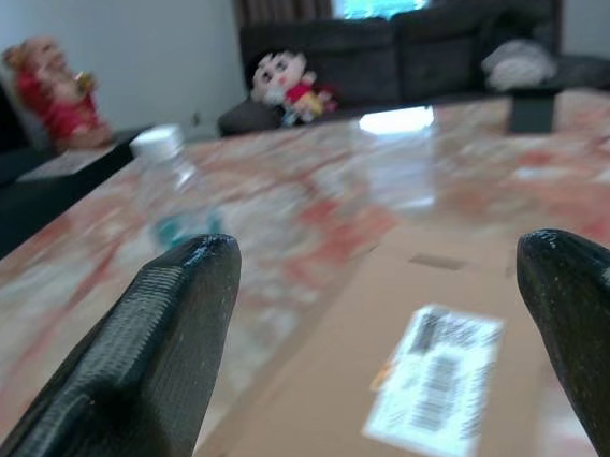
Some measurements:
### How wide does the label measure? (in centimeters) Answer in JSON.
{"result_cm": 5.5}

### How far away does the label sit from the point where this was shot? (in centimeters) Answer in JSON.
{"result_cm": 23.9}

